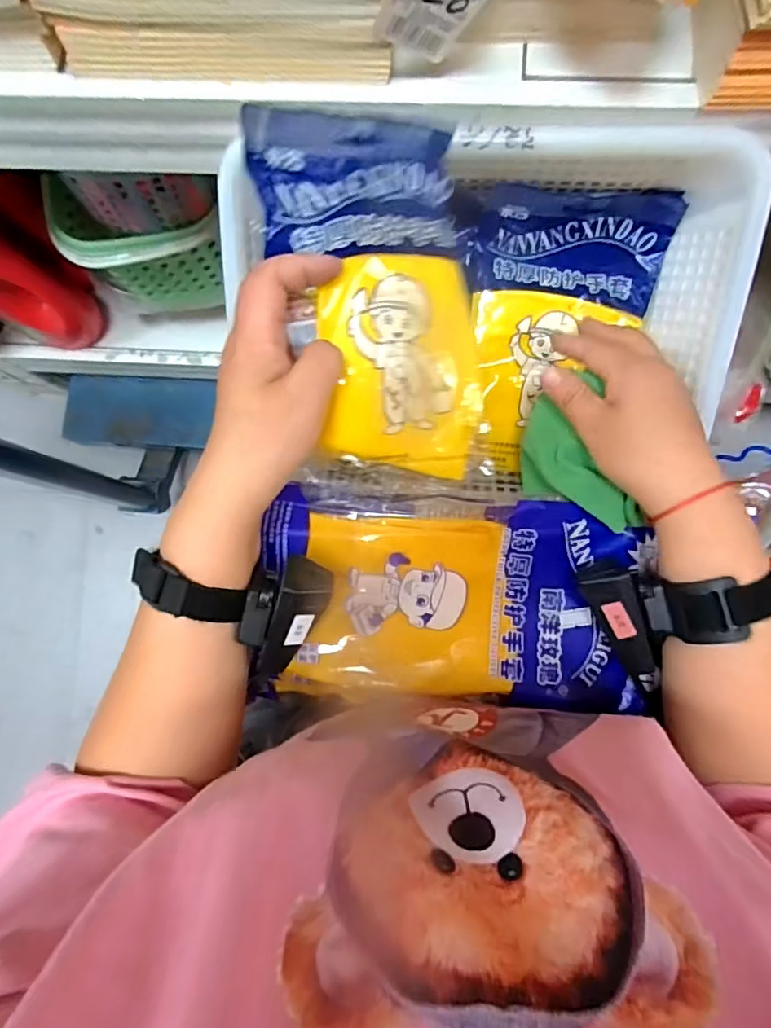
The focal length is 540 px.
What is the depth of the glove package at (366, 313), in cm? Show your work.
Opposite edges: (346, 115), (387, 466)
Real span ≈ 21.4 cm
Apparent span = sqrt((387 - 346)^2 + (466 - 115)^2) = 353 px
Distance = focal length * real span / apparent span = 540 * 21.4 / 353 = 32.7 cm
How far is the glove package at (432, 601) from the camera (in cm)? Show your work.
Opposite edges: (262, 529), (651, 557)
Real span ≈ 26.8 cm
Apparent span = sqrt((651 - 262)^2 + (557 - 529)^2) = 390 px
Distance = focal length * real span / apparent span = 540 * 26.8 / 390 = 37.1 cm
